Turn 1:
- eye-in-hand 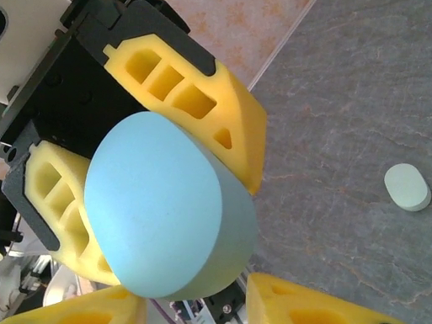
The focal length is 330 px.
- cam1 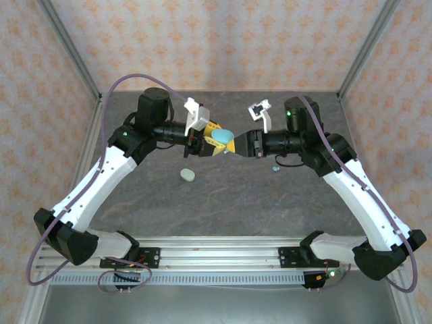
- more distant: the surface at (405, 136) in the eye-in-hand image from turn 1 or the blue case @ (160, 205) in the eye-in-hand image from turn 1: surface at (405, 136) in the eye-in-hand image from turn 1
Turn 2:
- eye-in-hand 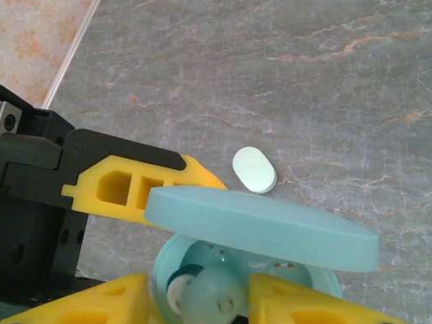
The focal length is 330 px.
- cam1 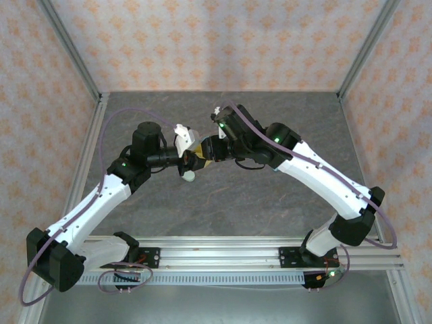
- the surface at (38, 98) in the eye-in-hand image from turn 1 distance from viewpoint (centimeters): 12.2
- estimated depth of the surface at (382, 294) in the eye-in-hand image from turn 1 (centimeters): 40.2
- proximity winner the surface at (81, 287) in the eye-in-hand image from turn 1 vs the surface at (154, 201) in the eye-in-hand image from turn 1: surface at (154, 201) in the eye-in-hand image from turn 1
